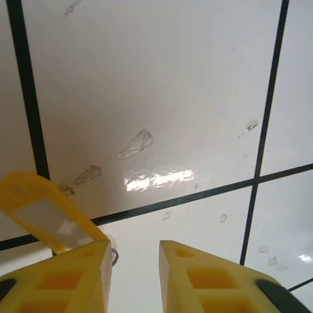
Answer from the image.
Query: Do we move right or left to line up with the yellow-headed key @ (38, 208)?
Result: left
